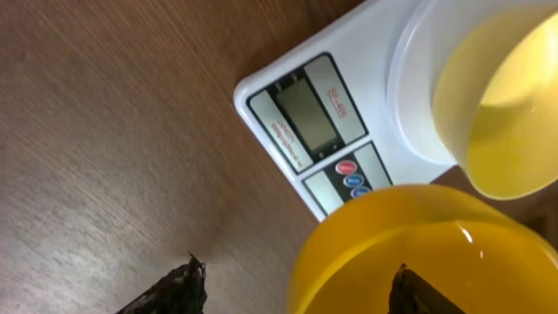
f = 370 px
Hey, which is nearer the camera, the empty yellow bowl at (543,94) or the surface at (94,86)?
The surface at (94,86), I think.
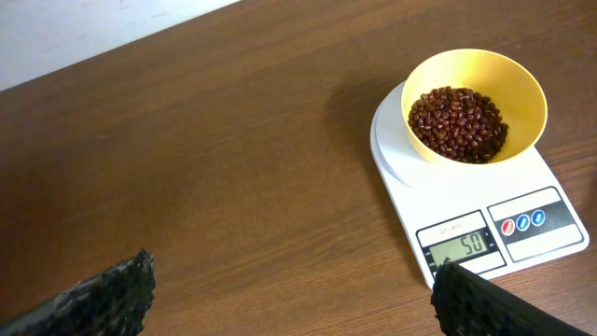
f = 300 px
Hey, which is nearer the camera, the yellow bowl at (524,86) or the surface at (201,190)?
The yellow bowl at (524,86), I think.
